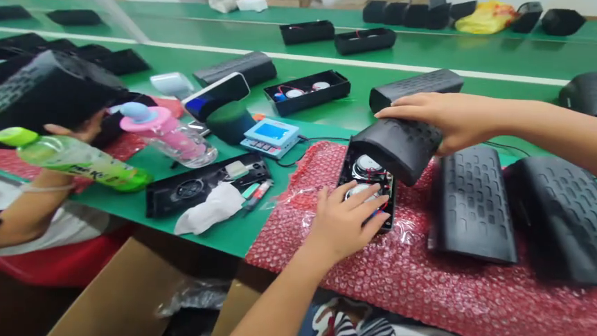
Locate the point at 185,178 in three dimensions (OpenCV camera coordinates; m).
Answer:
(-0.221, 0.025, 0.511)

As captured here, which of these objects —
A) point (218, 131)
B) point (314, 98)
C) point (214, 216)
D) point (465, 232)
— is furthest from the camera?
point (314, 98)

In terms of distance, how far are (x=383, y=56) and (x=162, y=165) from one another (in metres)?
0.936

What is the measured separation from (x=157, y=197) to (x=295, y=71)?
615 mm

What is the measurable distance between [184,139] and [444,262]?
52.7cm

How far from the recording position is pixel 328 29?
34.96 inches

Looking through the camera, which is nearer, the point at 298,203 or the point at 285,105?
the point at 298,203

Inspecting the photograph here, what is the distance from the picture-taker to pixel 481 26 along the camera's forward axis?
28.08 inches

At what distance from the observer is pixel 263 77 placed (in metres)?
0.726

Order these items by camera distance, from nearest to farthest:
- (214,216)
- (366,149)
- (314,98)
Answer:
(366,149) → (214,216) → (314,98)

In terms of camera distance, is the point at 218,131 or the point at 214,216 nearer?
the point at 214,216

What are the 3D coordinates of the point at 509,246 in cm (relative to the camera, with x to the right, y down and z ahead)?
(25.3, 12.8, 22.6)

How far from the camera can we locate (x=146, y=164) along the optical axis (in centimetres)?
57.2

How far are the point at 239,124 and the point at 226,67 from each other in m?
0.318

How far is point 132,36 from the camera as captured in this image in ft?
3.701

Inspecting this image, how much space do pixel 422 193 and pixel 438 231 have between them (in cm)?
12.3

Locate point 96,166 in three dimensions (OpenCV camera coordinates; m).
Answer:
(-0.337, -0.007, 0.462)

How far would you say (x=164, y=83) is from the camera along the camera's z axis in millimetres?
531

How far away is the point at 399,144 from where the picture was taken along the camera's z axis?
0.680 ft

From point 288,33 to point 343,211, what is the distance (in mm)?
1085

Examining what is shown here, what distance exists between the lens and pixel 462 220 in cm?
25.3

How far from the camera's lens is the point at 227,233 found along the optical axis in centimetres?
43.2

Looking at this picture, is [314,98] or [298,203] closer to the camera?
[298,203]
